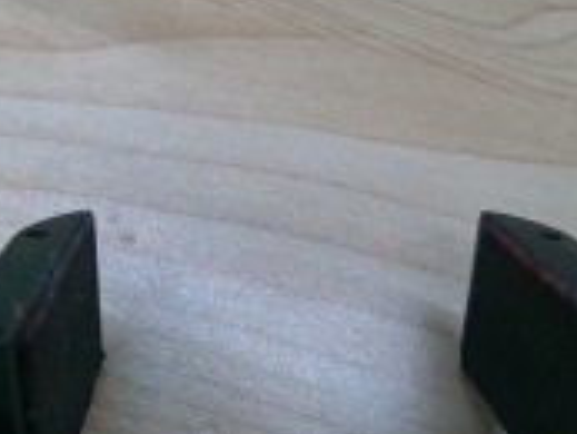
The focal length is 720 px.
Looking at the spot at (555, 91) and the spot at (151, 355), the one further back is the spot at (555, 91).
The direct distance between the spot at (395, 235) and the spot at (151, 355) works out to 1.7 inches.
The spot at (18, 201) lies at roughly 4.6 inches from the camera.
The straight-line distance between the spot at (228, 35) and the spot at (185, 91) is 0.6 inches.
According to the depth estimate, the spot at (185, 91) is 5.2 inches from the camera.
